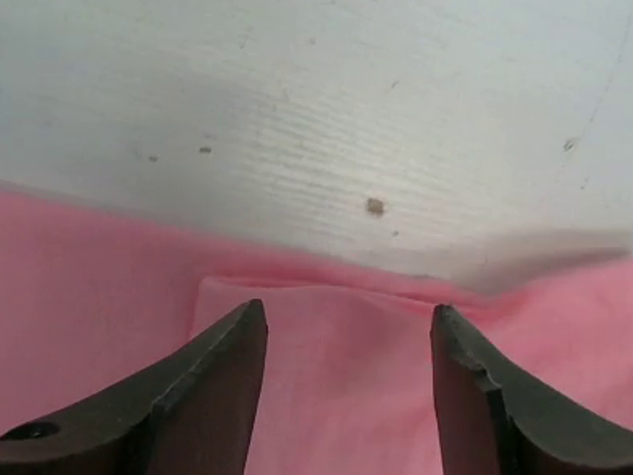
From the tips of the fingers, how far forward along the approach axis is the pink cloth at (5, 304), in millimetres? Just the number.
17
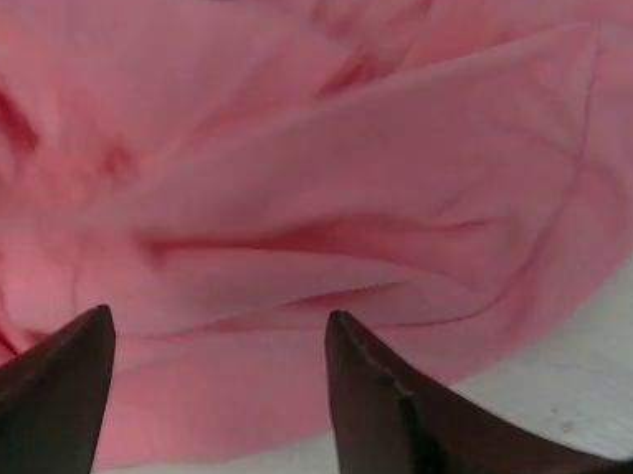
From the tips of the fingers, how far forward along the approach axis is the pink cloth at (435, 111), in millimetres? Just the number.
75
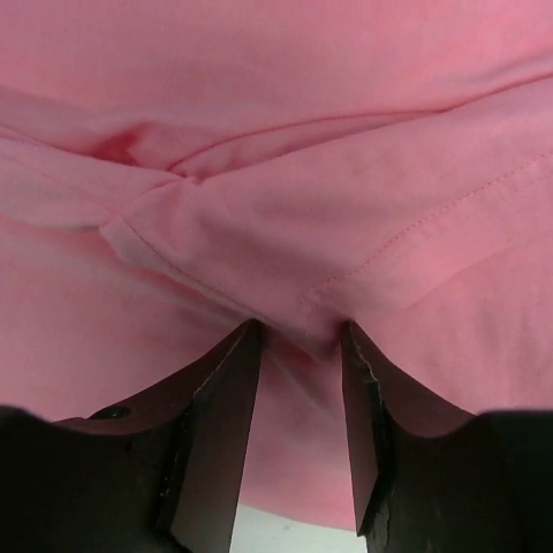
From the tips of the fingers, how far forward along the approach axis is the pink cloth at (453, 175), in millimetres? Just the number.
22
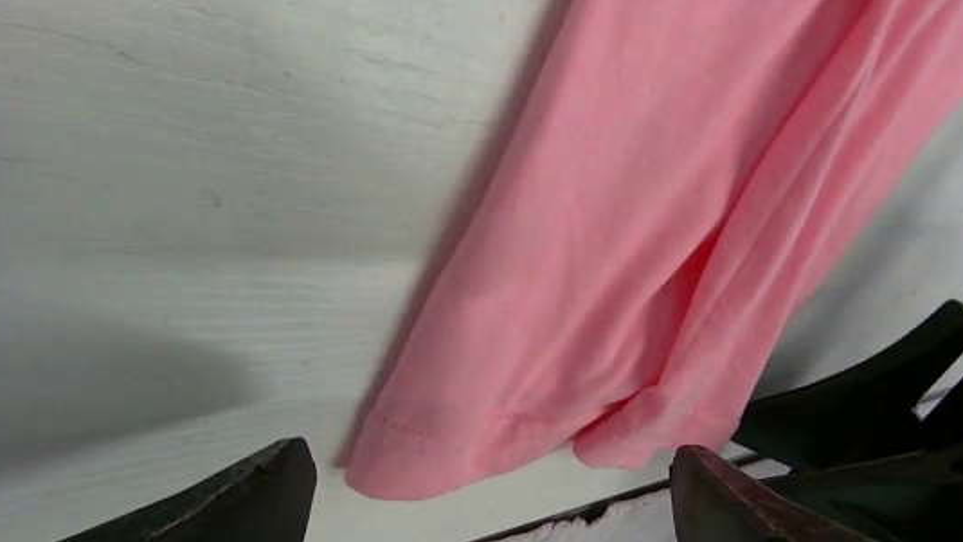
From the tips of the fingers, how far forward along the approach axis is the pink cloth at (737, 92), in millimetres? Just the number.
89
